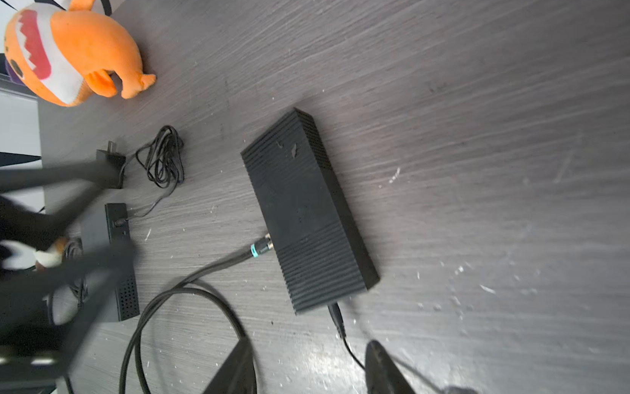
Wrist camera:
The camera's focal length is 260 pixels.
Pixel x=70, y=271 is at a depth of 0.116 meters.
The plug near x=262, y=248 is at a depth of 0.230 meters.
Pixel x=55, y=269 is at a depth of 0.113 meters.
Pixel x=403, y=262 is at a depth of 0.185 meters.
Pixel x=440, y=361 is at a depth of 0.170 meters.
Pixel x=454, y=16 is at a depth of 0.172 meters.
